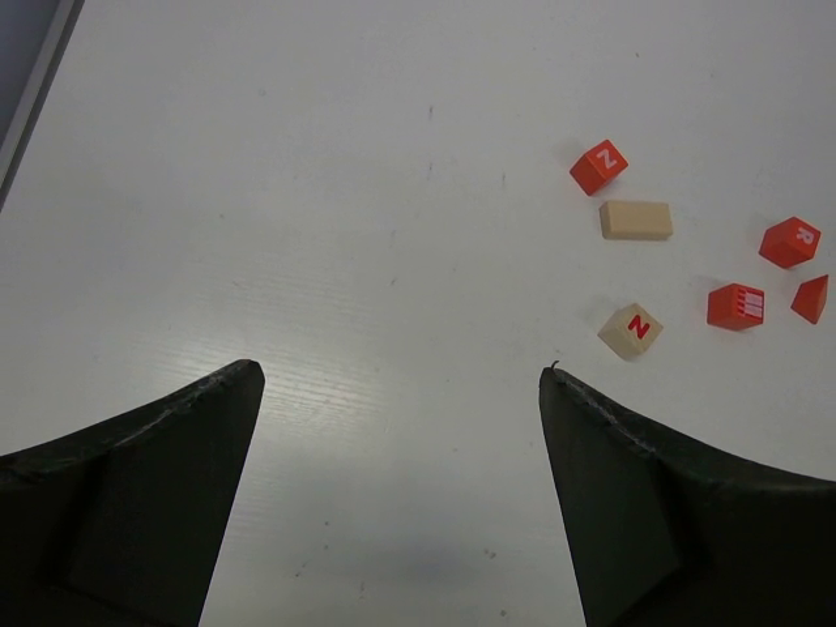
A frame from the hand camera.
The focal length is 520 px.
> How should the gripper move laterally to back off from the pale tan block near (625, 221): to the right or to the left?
left
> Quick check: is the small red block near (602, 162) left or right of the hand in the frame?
right
